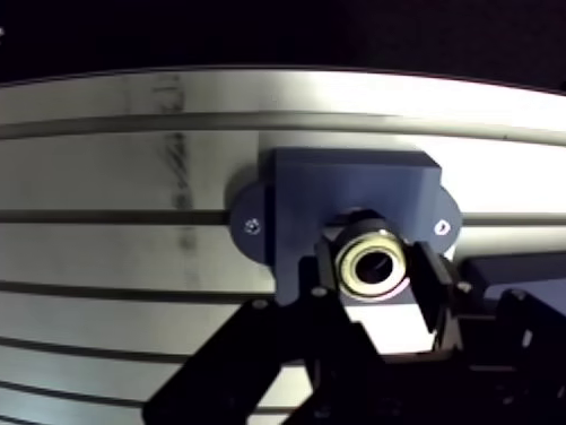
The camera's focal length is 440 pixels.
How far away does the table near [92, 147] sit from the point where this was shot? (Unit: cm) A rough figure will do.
Approximately 20 centimeters.

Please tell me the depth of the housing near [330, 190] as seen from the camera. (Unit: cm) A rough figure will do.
Approximately 19 centimeters.

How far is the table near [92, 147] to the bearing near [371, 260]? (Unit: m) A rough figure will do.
Approximately 0.15 meters.

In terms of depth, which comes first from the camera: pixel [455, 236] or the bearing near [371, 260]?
The bearing near [371, 260].

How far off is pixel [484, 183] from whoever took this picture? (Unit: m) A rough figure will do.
Approximately 0.21 meters.

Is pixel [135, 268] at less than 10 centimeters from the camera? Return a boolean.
False

